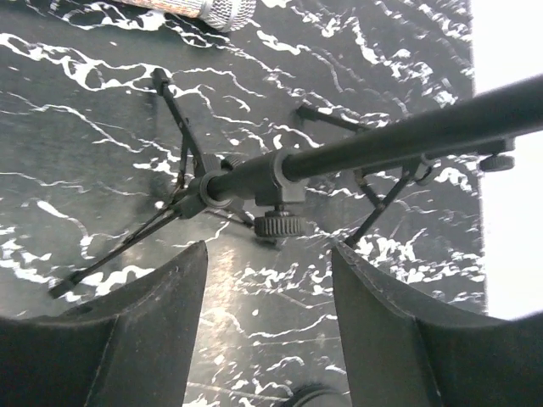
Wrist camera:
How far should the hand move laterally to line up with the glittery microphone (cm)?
left by 3.8
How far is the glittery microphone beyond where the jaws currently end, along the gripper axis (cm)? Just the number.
22.1
